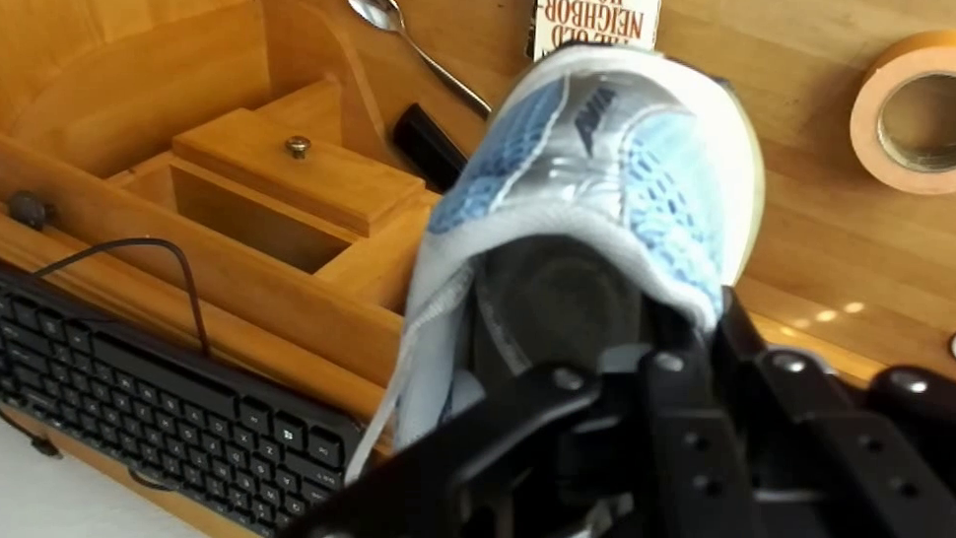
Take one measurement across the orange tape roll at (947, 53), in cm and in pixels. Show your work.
Actual size ≈ 12.2 cm
Edge pixels: (938, 32), (938, 193)
Size in the image = 193 - 32 = 161 px
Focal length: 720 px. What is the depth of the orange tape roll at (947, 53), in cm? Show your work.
Distance from the camera = focal length * actual size / size in the image = 720 * 12.2 / 161 = 54.6 cm
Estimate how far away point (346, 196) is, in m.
0.599
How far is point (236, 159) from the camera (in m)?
0.619
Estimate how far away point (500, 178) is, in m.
0.143
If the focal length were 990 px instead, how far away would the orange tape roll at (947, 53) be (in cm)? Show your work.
Distance from the camera = focal length * actual size / size in the image = 990 * 12.2 / 161 = 75.0 cm
